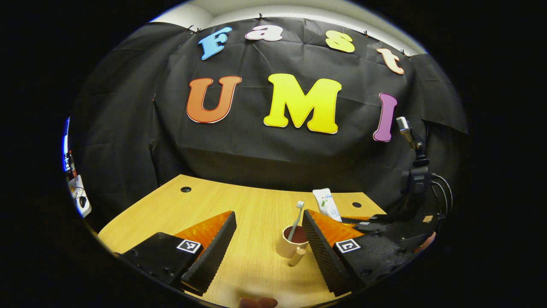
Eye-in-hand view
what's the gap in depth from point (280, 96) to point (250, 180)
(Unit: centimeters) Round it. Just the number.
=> 10
